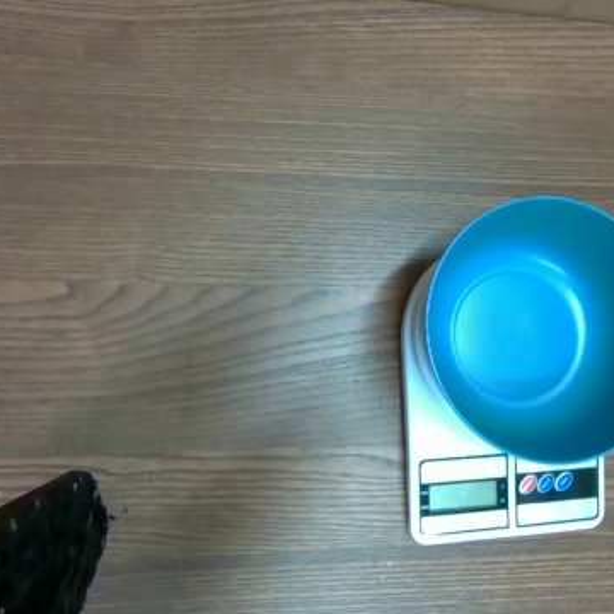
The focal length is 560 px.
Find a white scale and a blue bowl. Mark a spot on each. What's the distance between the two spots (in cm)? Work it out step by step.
White scale: pixel (485, 495), depth ≈ 40.5 cm
Blue bowl: pixel (550, 304), depth ≈ 41.3 cm
Offset across the image ≈ 14.9 cm
Depth offset = 41.3 - 40.5 = 0.8 cm
Distance = √(offset across the image² + depth offset²) = √(14.9² + 0.8²) = 14.9 cm
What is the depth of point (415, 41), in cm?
46.6
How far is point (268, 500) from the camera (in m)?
0.397
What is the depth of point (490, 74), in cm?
47.4
